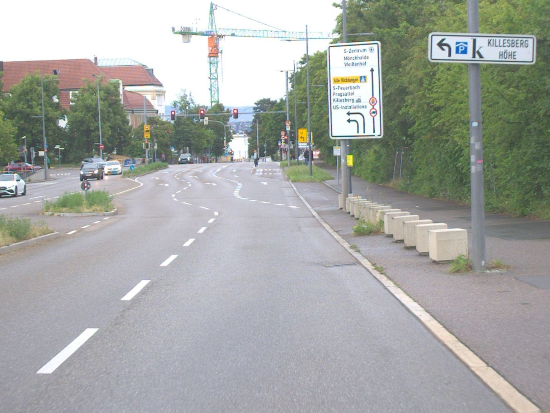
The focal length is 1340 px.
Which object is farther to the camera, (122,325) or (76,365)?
(122,325)

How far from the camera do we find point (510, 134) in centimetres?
3210

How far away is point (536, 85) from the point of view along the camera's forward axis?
1214 inches

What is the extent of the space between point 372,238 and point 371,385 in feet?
60.6

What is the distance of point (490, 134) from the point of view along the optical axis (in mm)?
35139

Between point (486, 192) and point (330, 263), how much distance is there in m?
20.7

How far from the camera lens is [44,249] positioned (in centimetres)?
2680

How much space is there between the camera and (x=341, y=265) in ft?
74.0

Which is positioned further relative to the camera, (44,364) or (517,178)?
(517,178)

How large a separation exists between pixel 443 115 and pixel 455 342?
111 ft

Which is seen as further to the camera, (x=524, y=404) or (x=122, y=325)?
(x=122, y=325)

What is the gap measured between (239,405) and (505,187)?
28.7 meters

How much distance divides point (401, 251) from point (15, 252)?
7.24 meters

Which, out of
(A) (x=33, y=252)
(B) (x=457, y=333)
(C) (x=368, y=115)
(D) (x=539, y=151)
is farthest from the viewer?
(C) (x=368, y=115)

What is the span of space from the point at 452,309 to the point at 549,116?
18389mm

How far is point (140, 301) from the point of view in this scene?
16.0m

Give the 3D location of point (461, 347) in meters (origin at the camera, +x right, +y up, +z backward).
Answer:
(1.63, -1.22, -11.66)

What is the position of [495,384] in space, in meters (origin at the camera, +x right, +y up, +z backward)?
(1.60, -1.28, -9.69)

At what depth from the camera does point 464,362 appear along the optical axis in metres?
11.1

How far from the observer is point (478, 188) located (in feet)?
144

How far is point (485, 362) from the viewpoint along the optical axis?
35.1ft

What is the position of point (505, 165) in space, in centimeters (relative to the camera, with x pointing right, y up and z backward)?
(656, 114, -3810)

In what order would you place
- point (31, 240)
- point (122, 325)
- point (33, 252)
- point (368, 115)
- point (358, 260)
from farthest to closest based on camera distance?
point (368, 115), point (31, 240), point (33, 252), point (358, 260), point (122, 325)
